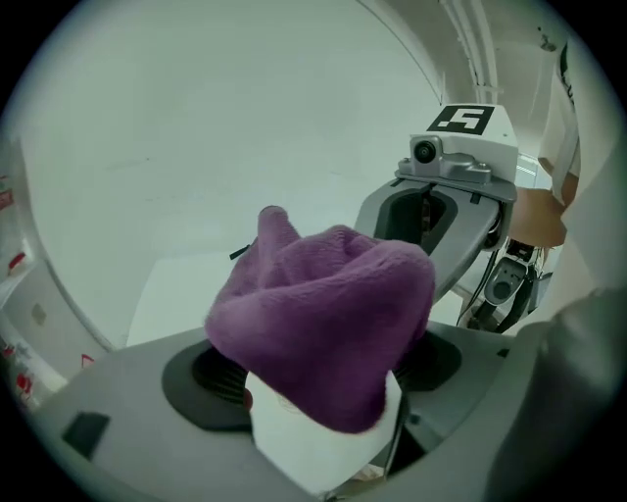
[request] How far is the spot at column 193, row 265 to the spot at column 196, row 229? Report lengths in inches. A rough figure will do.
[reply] 5
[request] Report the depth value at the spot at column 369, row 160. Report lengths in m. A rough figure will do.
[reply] 0.65
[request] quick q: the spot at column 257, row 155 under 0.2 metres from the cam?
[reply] no
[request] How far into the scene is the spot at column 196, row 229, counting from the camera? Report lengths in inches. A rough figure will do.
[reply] 16
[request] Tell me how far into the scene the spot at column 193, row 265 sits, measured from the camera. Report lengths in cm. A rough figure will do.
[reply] 37
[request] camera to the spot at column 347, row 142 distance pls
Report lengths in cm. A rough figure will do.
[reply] 55
